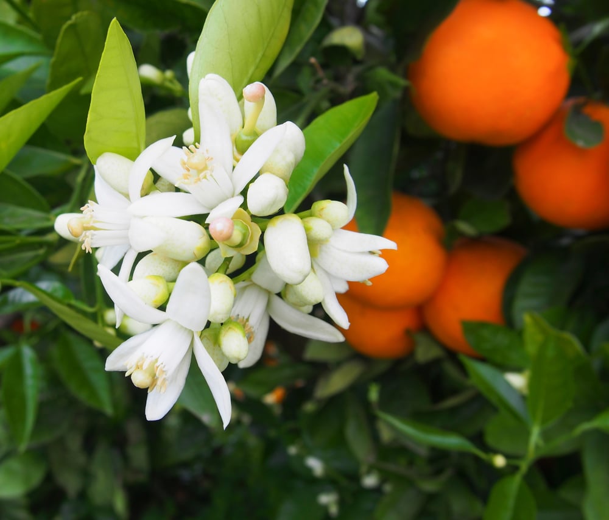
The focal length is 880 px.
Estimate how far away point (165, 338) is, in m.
0.21
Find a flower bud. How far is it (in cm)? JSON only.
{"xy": [287, 248], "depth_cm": 20.2}
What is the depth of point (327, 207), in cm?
21.8
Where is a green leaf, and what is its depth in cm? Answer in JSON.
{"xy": [116, 102], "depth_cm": 20.7}
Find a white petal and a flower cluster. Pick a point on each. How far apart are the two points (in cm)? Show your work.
White petal: at (214, 380), depth: about 20.4 cm
Flower cluster: at (216, 242), depth: about 21.4 cm
Gap in the image plane: about 3.2 cm
Depth gap = 21.4 - 20.4 = 1.0 cm
Distance = sqrt(gap in the image plane^2 + depth gap^2) = sqrt(3.2^2 + 1.0^2) = 3.4 cm
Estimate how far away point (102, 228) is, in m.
0.22
